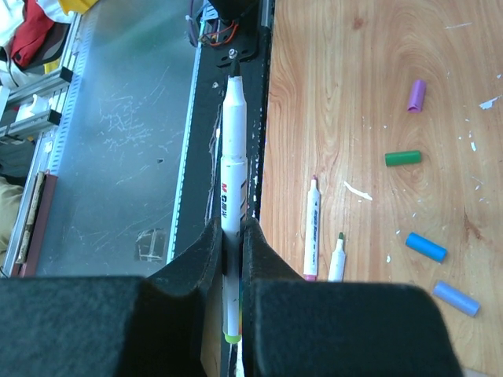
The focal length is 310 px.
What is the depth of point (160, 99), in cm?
51.0
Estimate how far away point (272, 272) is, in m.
0.08
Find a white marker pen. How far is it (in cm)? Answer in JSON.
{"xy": [313, 195], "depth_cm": 32.5}
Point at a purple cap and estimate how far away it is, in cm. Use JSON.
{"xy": [416, 98], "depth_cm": 29.7}
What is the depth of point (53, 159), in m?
0.64
